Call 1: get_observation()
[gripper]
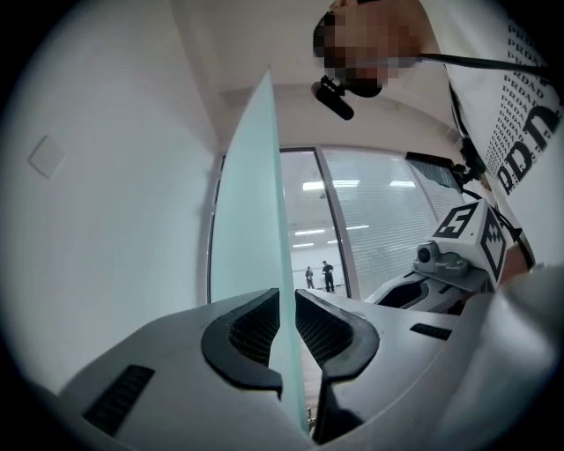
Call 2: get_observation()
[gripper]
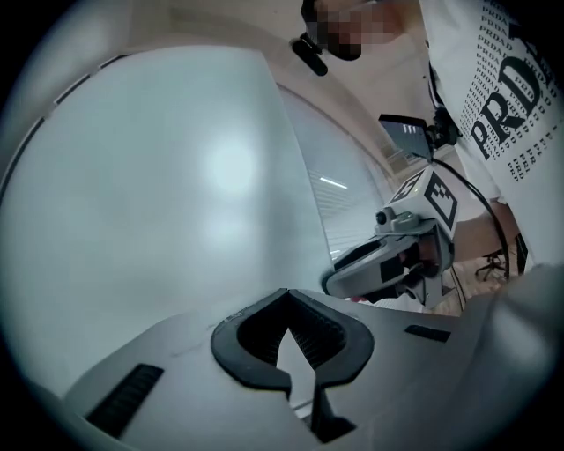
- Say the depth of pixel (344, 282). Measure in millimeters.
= 118
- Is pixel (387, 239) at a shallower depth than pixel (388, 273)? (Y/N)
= N
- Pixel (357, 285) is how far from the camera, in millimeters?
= 115
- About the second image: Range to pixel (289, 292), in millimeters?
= 97
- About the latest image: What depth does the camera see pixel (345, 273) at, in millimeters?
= 119
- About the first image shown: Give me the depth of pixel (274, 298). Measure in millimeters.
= 89
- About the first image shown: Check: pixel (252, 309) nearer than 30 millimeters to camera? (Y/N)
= N
